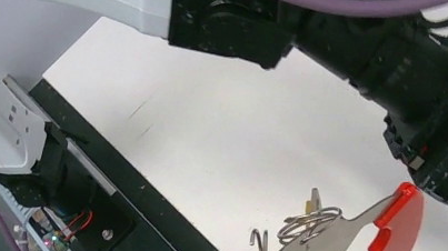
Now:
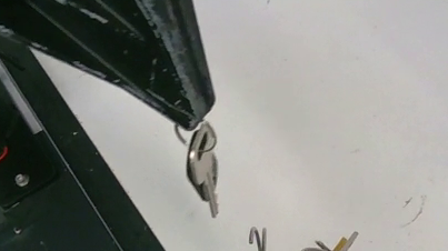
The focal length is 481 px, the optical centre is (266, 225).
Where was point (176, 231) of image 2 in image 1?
[240, 247]
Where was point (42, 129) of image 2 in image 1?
[116, 189]
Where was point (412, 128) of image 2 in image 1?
hidden
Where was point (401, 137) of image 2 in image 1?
hidden
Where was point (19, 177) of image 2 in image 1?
[105, 232]
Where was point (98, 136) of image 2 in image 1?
[161, 183]
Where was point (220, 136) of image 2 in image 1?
[262, 156]
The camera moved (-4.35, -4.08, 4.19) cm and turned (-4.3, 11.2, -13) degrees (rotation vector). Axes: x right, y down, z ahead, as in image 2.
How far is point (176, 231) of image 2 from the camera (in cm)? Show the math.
In image 1: (240, 247)
Lens distortion: small
Without the rotation = (240, 247) rotated by (4.3, -11.2, 13) degrees = (144, 194)
Shift in y = 194 − 231 = -37 px
Pixels from centre = 194 − 225 = -31 px
Depth = (focal length × move down − pixels from centre × move ahead) / shift = (481 × (-4.08) − (-31) × 4.19) / (-37) = (-1962.48 − (-129.89)) / (-37) = -1832.59 / (-37) = 49.5 cm
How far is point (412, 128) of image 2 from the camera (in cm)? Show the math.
In image 1: hidden, so can't triangulate
Estimated depth ≈ 52.9 cm
